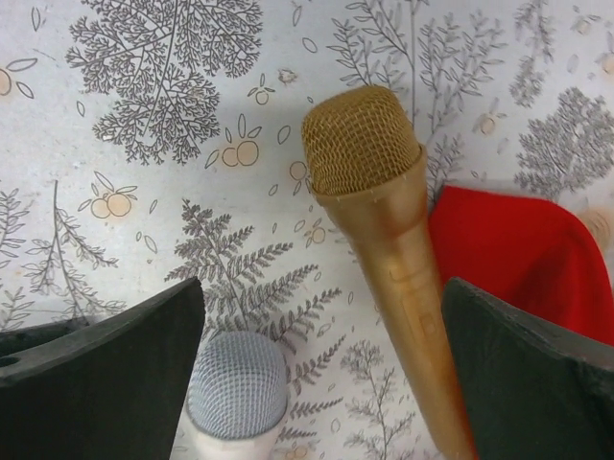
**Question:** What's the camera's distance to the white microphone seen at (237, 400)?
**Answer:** 6.9 inches

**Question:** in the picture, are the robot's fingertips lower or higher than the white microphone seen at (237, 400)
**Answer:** Higher

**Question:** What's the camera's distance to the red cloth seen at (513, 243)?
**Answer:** 8.6 inches

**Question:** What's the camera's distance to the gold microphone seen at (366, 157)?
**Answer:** 5.9 inches

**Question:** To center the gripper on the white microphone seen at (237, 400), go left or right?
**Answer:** Left

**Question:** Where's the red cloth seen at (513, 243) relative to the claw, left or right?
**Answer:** Right

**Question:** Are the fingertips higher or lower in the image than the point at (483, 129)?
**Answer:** Lower

